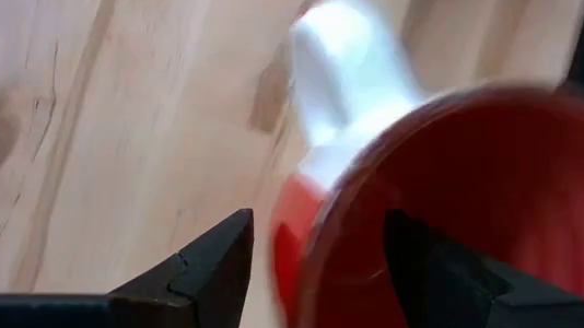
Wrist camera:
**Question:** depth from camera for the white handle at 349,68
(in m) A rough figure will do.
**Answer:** The camera is 0.08 m from the white handle at 349,68.

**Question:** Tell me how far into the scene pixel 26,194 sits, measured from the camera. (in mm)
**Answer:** It's 148 mm away.

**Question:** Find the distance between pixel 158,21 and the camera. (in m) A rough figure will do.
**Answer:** About 0.15 m.

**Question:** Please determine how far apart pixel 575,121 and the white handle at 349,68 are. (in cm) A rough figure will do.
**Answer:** Looks like 5 cm.

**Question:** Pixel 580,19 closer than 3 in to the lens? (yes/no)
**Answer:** no

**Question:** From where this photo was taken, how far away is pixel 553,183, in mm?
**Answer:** Maybe 90 mm.

